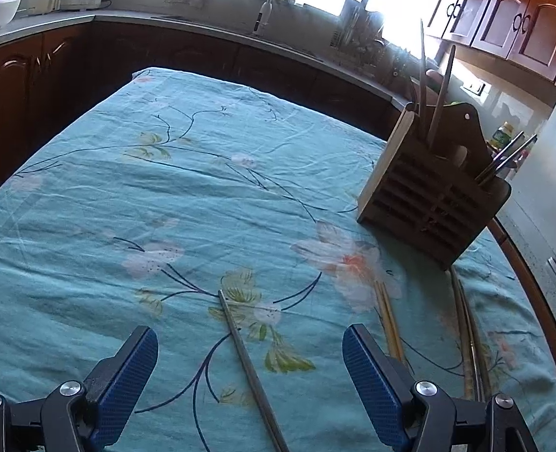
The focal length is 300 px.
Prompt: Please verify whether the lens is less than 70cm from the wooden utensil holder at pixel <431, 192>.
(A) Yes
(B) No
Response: A

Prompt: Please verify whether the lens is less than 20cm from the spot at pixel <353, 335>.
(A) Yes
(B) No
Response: A

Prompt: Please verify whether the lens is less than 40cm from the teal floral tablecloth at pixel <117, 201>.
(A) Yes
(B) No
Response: A

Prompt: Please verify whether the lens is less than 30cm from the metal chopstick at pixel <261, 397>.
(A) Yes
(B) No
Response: A

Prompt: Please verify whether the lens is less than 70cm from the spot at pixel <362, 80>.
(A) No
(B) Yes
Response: A

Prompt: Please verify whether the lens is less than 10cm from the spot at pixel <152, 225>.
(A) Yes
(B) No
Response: B

